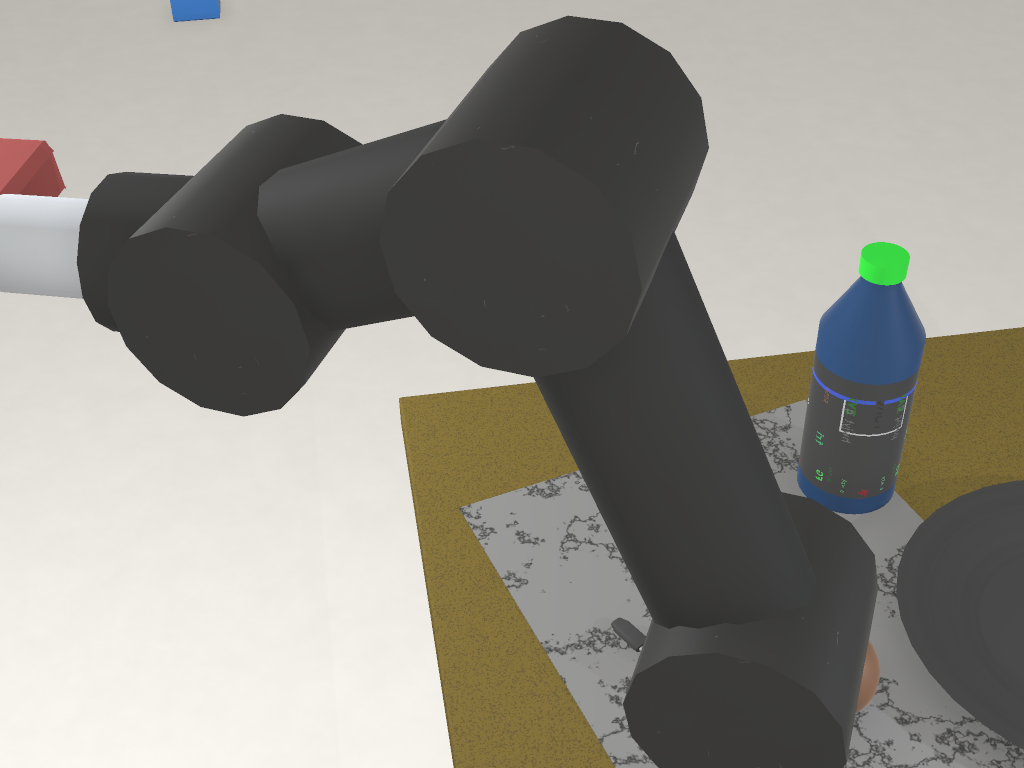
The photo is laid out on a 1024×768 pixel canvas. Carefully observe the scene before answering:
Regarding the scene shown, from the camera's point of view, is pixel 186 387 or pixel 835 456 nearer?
pixel 186 387

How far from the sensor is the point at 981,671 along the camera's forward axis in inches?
32.83

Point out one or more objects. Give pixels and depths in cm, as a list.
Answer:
- bottle (862, 387): 89.0 cm

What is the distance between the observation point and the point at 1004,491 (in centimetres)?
94.5

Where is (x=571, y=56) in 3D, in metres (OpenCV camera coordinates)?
(0.021, -0.117, 0.490)

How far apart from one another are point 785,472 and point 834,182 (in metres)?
2.285

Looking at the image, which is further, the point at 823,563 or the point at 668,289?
the point at 823,563

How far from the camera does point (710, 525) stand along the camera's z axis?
1.765 feet

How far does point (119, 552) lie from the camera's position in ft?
7.376

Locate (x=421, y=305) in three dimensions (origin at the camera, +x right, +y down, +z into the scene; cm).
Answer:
(-3.2, -2.8, 49.1)

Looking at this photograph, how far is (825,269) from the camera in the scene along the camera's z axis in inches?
112.92

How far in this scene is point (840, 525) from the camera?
2.019 feet

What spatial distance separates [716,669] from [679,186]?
197 mm

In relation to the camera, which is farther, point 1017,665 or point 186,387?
point 1017,665

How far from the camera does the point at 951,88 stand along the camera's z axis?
351.4cm

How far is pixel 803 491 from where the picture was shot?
0.974 metres

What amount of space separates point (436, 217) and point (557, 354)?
0.065 m

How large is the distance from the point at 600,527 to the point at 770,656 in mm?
406
